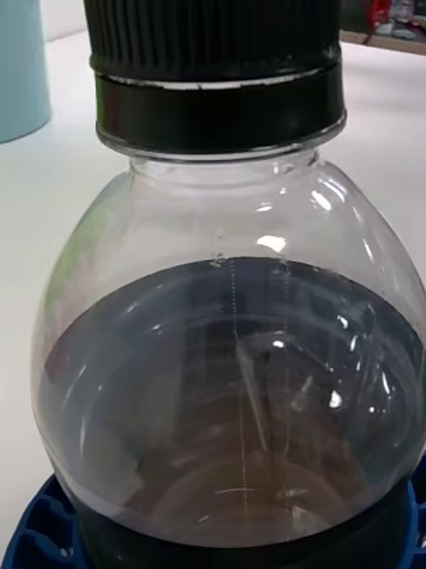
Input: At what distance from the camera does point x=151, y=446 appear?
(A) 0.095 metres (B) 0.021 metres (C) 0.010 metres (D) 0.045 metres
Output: A
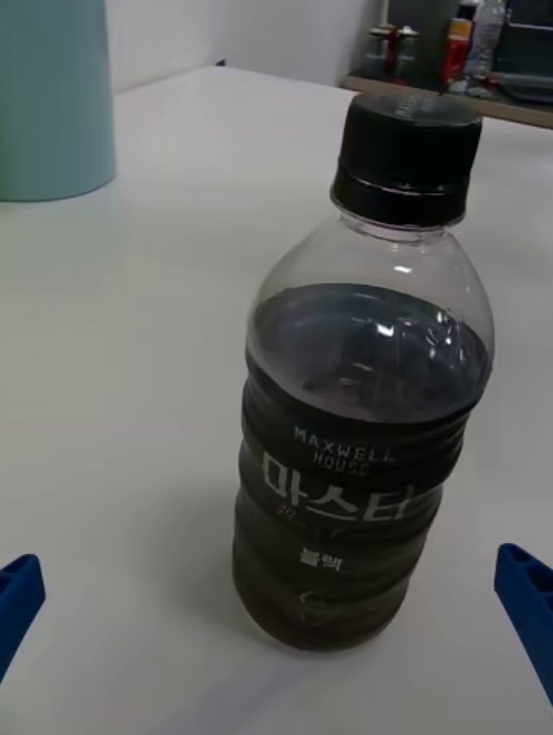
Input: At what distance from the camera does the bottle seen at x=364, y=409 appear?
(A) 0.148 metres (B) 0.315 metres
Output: A
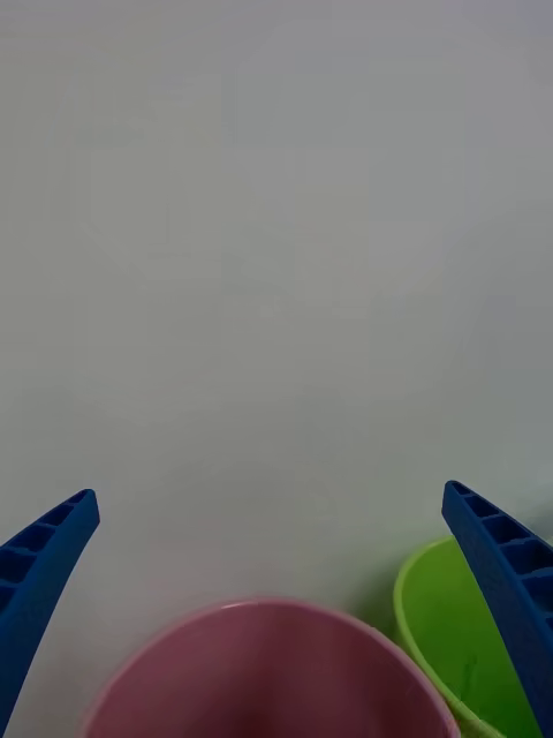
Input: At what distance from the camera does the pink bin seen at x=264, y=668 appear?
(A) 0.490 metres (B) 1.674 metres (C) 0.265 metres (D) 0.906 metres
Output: C
